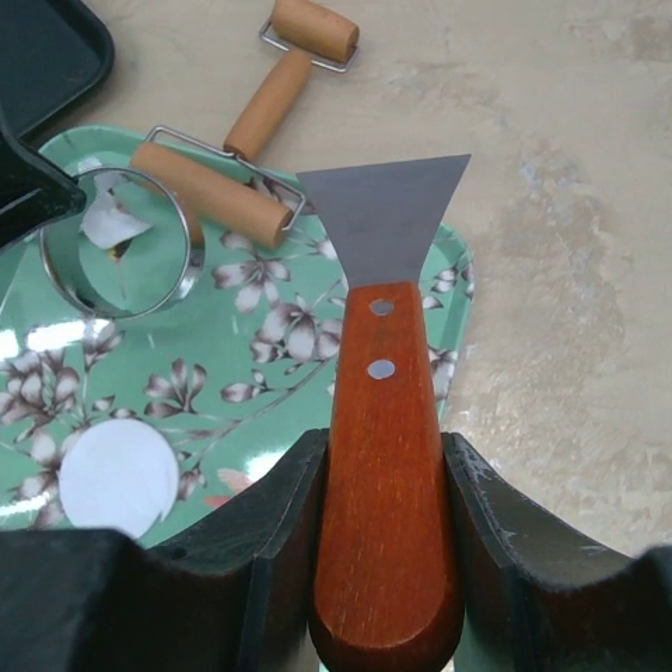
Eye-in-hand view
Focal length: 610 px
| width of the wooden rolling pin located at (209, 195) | 1.1 in |
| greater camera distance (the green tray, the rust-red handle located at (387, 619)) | The green tray |
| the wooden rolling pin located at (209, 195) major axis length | 4.3 in |
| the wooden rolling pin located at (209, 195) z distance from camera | 15.3 in |
